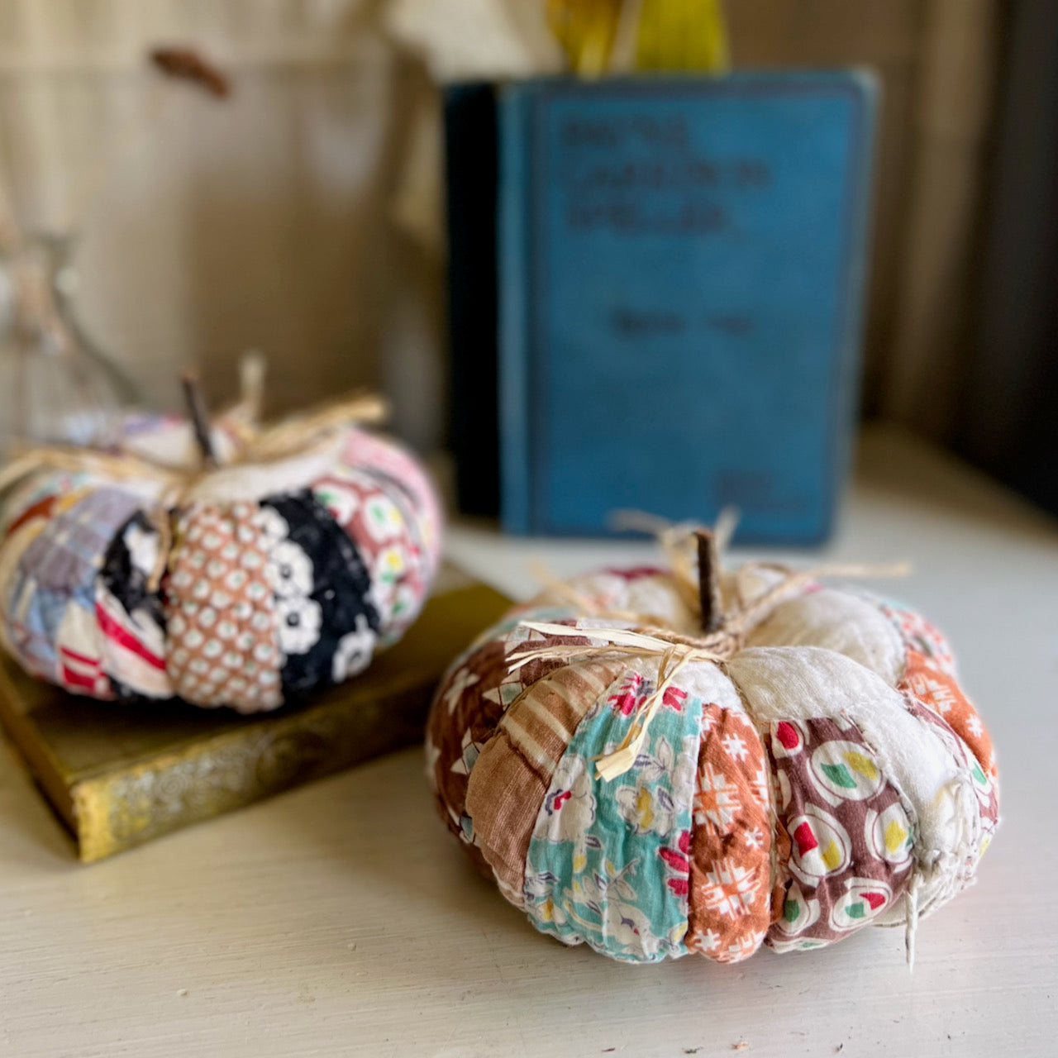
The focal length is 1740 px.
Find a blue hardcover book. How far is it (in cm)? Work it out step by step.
Pixel: (680, 297)
Edges: (655, 513), (706, 82)
Apparent size = sqrt((706 - 655)^2 + (513 - 82)^2) = 434 px
True size: about 16.4 cm
Depth = focal length * true size / apparent size = 1740 * 16.4 / 434 = 65.8 cm
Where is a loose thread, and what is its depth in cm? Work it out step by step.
Pixel: (911, 919)
Edges: (909, 972), (917, 871)
Apparent size = sqrt((917 - 909)^2 + (972 - 871)^2) = 101 px
True size: about 2.4 cm
Depth = focal length * true size / apparent size = 1740 * 2.4 / 101 = 41.3 cm
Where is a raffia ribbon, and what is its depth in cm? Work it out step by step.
Pixel: (673, 641)
Edges: (508, 669), (905, 565)
Apparent size = sqrt((905 - 508)^2 + (669 - 565)^2) = 410 px
True size: about 10.5 cm
Depth = focal length * true size / apparent size = 1740 * 10.5 / 410 = 44.6 cm
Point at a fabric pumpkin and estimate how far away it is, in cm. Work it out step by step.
Pixel: (714, 766)
Edges: (431, 754), (993, 783)
Apparent size = sqrt((993 - 431)^2 + (783 - 754)^2) = 563 px
True size: about 13.7 cm
Depth = focal length * true size / apparent size = 1740 * 13.7 / 563 = 42.3 cm
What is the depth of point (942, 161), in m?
0.782
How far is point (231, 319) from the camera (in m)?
0.776
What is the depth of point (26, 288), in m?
0.665
